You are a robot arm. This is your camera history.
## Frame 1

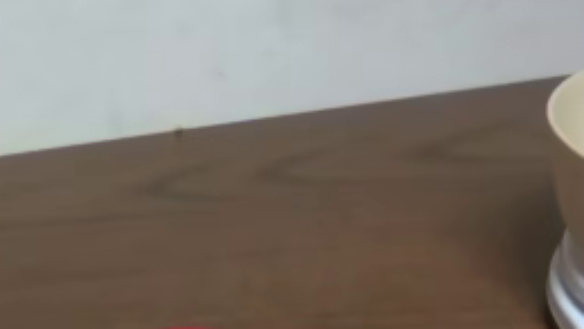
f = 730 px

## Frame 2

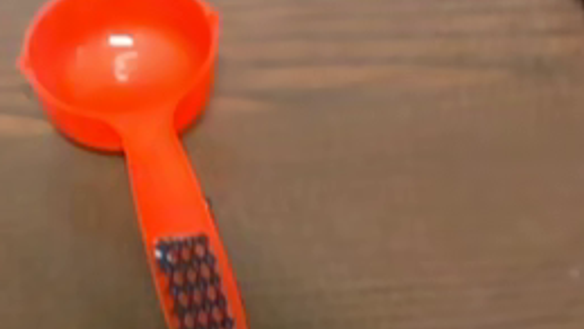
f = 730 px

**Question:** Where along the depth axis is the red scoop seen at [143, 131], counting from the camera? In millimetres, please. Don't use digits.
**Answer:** two hundred twenty-two millimetres

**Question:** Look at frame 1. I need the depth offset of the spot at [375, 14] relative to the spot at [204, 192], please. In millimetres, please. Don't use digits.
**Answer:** eighty-nine millimetres

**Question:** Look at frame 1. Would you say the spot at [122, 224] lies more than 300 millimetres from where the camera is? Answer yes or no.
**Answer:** yes

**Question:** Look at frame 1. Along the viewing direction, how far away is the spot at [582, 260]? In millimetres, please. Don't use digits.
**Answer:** three hundred forty-two millimetres

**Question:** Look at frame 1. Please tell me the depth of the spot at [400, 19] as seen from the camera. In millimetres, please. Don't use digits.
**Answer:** six hundred nine millimetres

